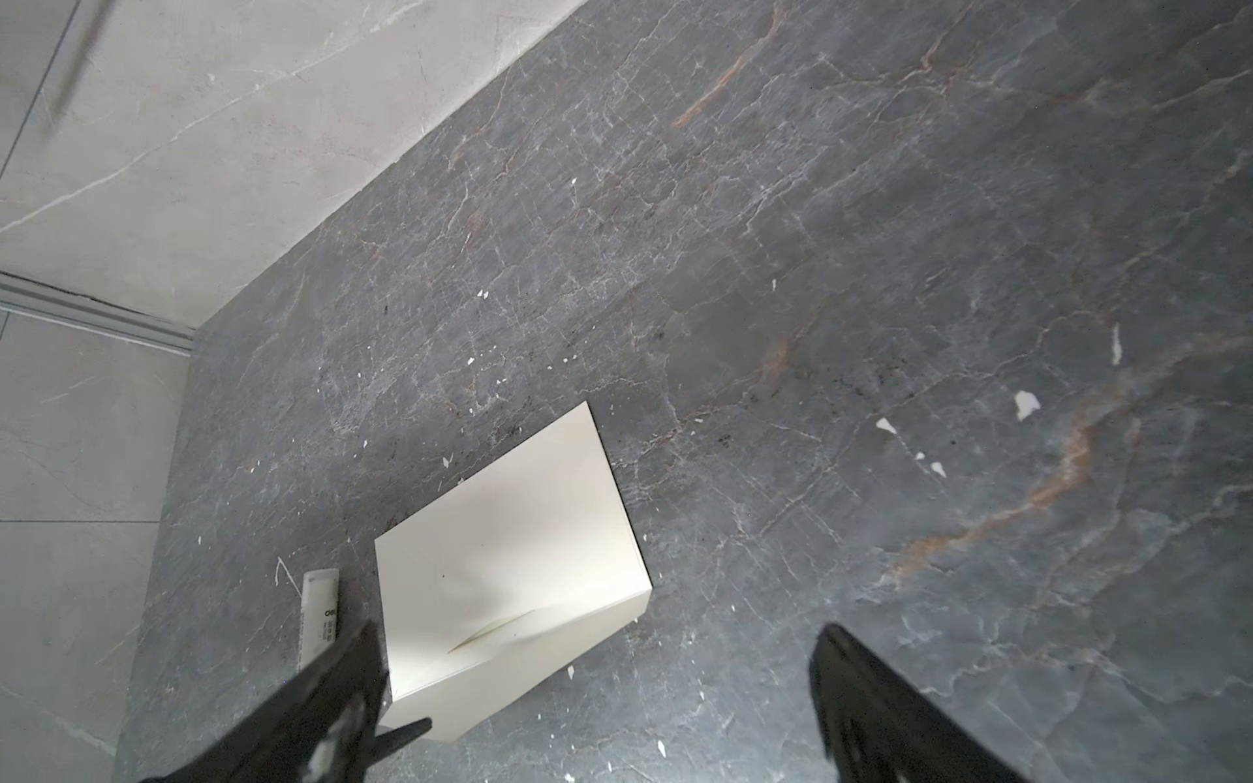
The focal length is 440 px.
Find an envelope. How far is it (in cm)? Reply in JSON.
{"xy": [515, 580], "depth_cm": 28.0}
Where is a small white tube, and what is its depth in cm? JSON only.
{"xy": [319, 596], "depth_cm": 35.4}
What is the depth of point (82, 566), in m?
0.60
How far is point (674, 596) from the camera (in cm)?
22.8
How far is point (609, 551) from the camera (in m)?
0.25
